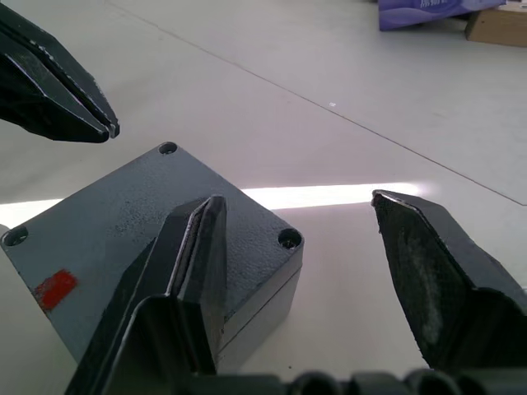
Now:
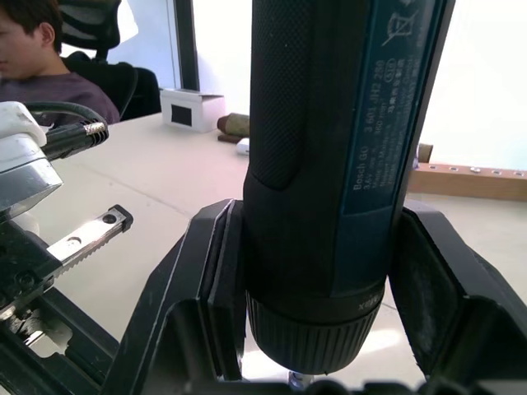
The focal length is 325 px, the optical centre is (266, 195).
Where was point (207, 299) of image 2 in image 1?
on the gripper
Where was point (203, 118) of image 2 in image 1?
out of view
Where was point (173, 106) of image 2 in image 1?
out of view
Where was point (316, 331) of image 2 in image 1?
moved
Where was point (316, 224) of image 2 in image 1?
out of view
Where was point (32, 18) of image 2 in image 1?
out of view
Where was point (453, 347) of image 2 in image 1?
on the gripper
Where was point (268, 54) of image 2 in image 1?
out of view
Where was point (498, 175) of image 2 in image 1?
out of view
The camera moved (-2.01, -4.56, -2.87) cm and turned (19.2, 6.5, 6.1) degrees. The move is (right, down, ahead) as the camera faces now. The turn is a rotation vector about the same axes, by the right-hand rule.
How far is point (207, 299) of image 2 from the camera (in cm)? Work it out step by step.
Match in image 1: it moves with the camera, so can't triangulate
Depth ≈ 5.7 cm
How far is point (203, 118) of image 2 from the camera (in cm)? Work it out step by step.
Match in image 1: out of view, so can't triangulate
Depth ≈ 64.4 cm
